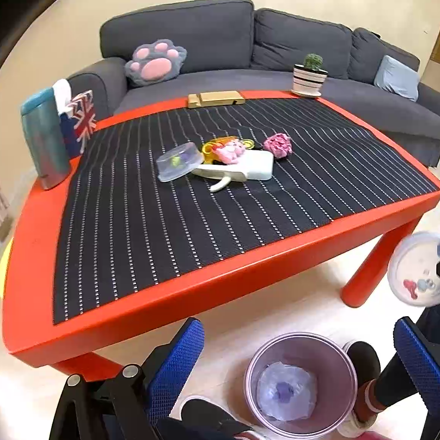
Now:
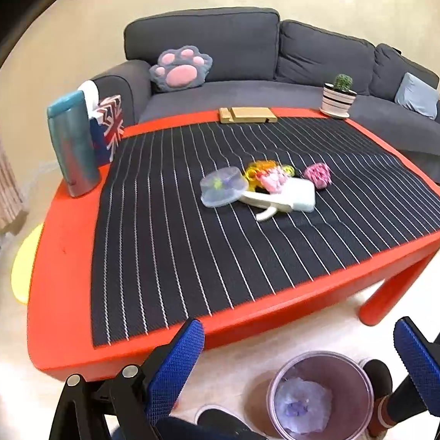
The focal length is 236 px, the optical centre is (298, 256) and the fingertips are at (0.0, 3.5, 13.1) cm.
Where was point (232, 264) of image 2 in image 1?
[183, 235]
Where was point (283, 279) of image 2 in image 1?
[233, 245]
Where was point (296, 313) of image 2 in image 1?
[248, 281]
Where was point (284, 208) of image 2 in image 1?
[238, 177]
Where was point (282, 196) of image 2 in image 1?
[237, 166]
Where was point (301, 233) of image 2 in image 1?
[256, 201]
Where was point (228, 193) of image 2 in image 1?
[183, 167]
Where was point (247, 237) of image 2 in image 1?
[200, 207]
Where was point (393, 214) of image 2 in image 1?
[362, 182]
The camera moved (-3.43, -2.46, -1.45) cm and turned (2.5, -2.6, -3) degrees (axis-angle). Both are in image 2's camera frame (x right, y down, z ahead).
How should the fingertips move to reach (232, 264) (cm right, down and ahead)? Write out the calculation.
Same point in image 1: (183, 235)
Lens distortion: too large to triangulate
Depth: about 22.2 cm
Right of the camera: about -6.4 cm
Down from the camera: about 0.7 cm
From the fingertips = (right, down, depth) - fingertips = (-6.4, 0.7, 22.2) - (0.0, 3.5, 13.1) = (-6.4, -2.8, 9.1) cm
Between the fingers? no
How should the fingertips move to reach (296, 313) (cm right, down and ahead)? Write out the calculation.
Same point in image 1: (248, 281)
Lens distortion: small
Corrected for the turn = (248, 281) rotated by (-2.5, 2.6, 3) degrees = (257, 289)
Shift in x = 257 - 296 = -39 px
Pixels from centre = 257 - 298 = -41 px
Depth = (focal length * move right - pixels from centre * move ahead) / shift = (236 * (-3.43) - (-41) * (-1.45)) / (-39) = (-809.48 - 59.45) / (-39) = -868.93 / (-39) = 22.3 cm
Right of the camera: about -0.3 cm
Down from the camera: about 5.5 cm
From the fingertips = (right, down, depth) - fingertips = (-0.3, 5.5, 22.3) - (0.0, 3.5, 13.1) = (-0.3, 2.0, 9.2) cm
Between the fingers? no
